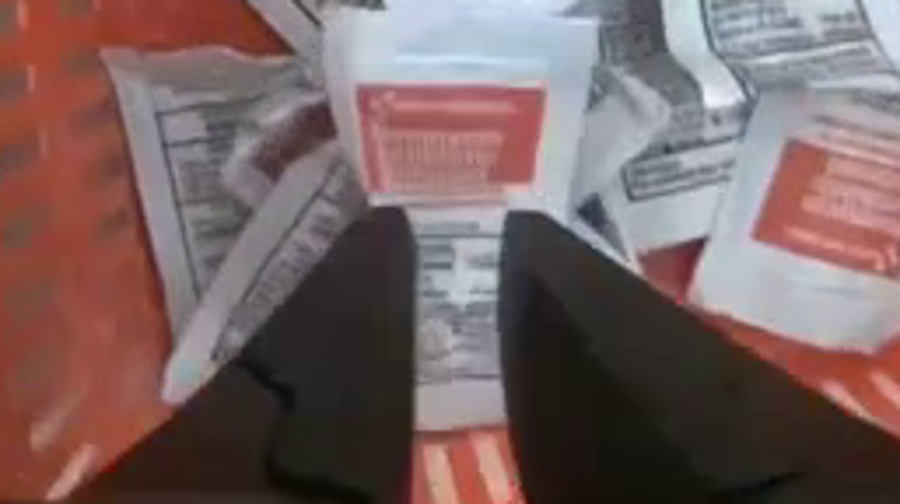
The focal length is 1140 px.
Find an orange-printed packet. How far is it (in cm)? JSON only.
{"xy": [810, 253], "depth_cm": 15.3}
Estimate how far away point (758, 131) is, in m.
0.149
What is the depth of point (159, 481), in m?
0.061
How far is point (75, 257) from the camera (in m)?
0.130
